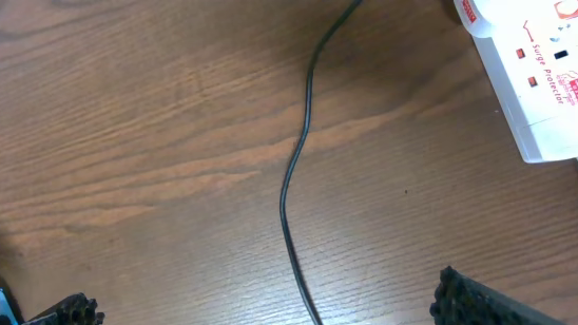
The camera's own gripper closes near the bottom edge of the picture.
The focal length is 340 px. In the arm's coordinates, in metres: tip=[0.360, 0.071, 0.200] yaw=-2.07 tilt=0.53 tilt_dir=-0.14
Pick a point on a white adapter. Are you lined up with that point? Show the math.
White adapter: pixel (532, 33)
Going straight down, the gripper lands at: (300, 244)
Gap right in the picture ≈ 0.166 m
Gap up in the picture ≈ 0.157 m
Picture right, in the arm's axes = (cos(yaw), sin(yaw)) = (cos(-2.07), sin(-2.07)) = (-0.479, -0.878)
Picture up, in the arm's axes = (-sin(yaw), cos(yaw)) = (0.878, -0.479)
Move = gap right · picture right + gap up · picture up = 0.166 · (-0.479, -0.878) + 0.157 · (0.878, -0.479) = (0.058, -0.221) m
Goal = tip + move = (0.360, 0.071) + (0.058, -0.221) = (0.418, -0.150) m
Distance to move = √(0.058² + (-0.221)²) = 0.228 m
Lined up (within 0.02 m)? 0.228 ≥ 0.02, so no
